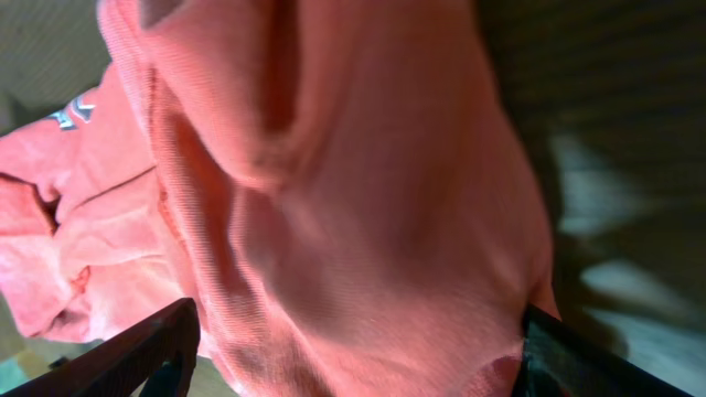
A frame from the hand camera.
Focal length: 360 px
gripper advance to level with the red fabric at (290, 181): 1 cm
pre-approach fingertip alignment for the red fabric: 1 cm left and 4 cm up
